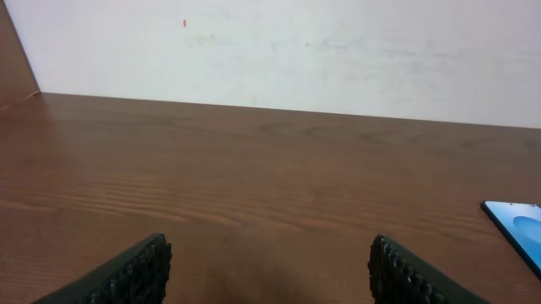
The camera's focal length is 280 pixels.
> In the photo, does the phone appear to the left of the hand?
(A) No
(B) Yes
A
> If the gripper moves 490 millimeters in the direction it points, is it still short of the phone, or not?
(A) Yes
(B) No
B
